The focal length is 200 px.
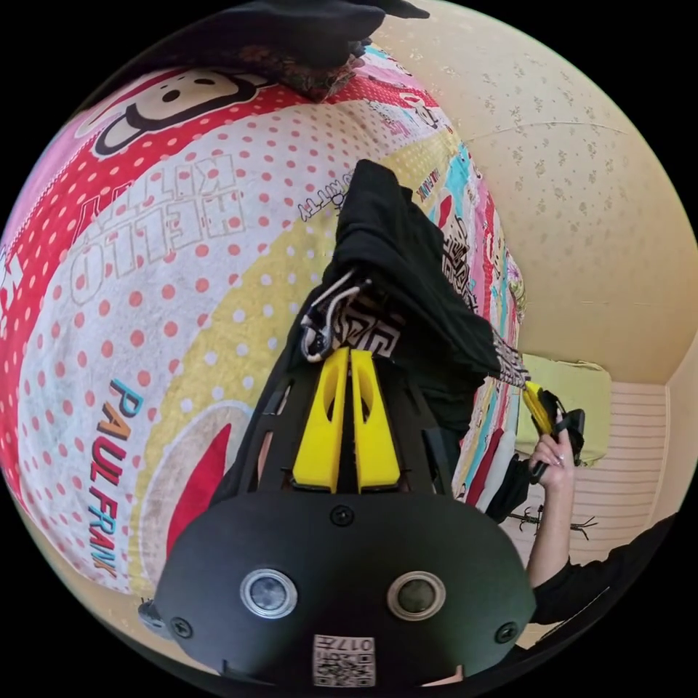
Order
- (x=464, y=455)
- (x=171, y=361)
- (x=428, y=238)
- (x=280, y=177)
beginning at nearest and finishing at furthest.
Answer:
(x=171, y=361) < (x=280, y=177) < (x=428, y=238) < (x=464, y=455)

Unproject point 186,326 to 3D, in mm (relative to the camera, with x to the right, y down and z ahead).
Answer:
(-101, -19, 100)

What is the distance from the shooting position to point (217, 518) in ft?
0.132

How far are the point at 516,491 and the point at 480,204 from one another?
1192mm

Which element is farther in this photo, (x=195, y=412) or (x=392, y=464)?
(x=195, y=412)

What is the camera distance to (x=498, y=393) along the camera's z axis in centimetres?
75.3

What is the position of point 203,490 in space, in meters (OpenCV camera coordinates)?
(-0.102, 0.091, 0.101)

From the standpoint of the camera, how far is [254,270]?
126mm

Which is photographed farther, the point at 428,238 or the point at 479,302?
the point at 479,302

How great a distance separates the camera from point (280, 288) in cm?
14.0

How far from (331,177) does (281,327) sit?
0.540 ft

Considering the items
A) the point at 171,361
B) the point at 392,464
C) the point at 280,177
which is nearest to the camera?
the point at 392,464

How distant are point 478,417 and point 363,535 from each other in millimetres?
656

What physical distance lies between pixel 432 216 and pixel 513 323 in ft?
3.846

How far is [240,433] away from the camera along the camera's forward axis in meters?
0.124

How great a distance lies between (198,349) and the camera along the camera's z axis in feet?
0.349

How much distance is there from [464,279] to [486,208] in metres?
0.790

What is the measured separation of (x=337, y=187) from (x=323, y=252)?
84 mm

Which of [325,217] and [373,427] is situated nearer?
[373,427]

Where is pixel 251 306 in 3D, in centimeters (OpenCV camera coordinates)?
(-6.8, -3.4, 12.7)

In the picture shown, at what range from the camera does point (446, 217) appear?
0.343 m

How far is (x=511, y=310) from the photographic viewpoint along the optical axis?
100.7 cm

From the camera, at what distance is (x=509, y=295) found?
37.95 inches
